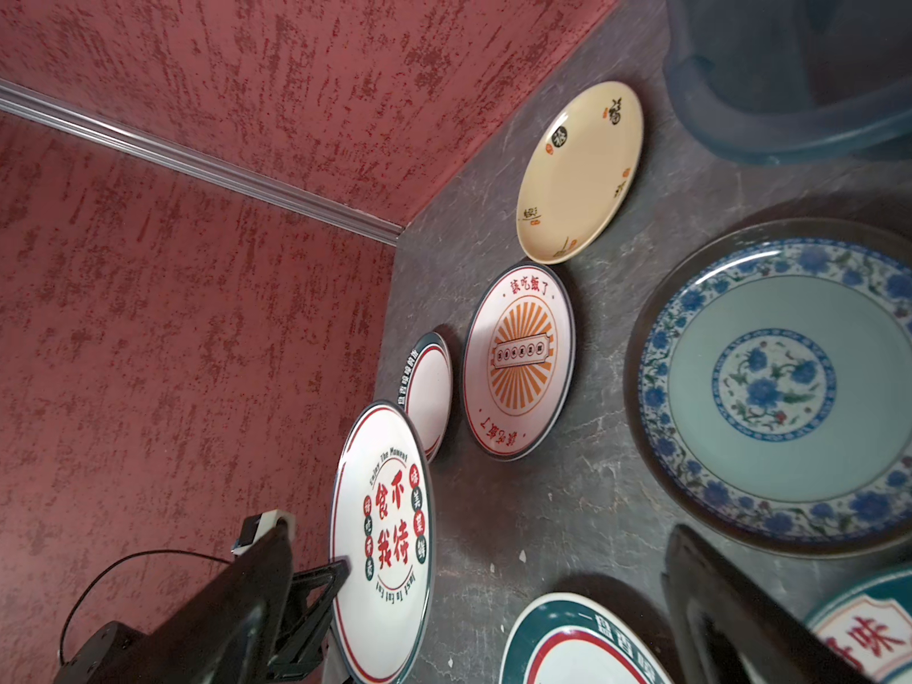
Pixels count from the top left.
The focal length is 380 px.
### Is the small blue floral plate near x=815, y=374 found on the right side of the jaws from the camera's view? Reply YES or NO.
YES

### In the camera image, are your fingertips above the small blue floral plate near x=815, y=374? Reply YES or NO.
NO

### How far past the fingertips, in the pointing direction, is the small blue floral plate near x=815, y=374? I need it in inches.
3.5 inches

